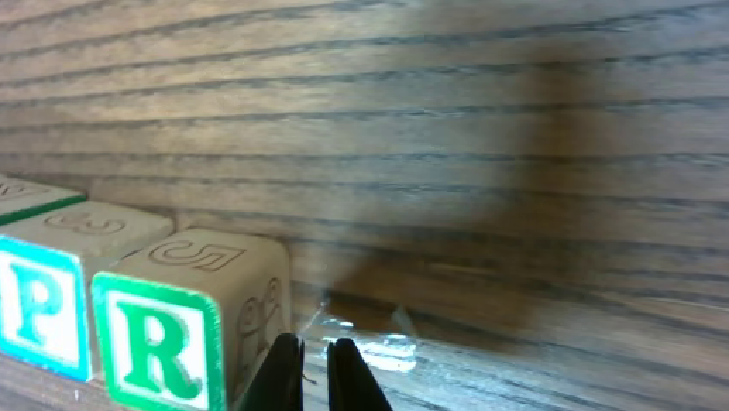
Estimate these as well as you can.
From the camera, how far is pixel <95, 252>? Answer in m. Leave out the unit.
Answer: 0.092
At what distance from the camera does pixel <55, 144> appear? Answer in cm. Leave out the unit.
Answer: 12.1
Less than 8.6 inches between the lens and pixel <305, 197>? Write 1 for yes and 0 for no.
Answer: 1
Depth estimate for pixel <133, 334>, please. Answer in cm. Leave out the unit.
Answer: 8.6
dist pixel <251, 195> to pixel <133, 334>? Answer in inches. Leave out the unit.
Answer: 1.5
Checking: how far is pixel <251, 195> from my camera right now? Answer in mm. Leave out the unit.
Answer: 107
